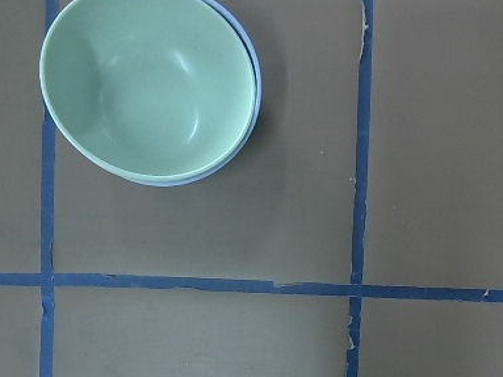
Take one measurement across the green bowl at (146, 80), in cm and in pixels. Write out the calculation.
Physical size ≈ 14.4 cm
Edges: (41, 83), (260, 83)
Size in the image = 260 − 41 = 219 px
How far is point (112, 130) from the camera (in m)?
0.46
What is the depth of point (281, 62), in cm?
46.7
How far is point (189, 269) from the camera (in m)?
0.48
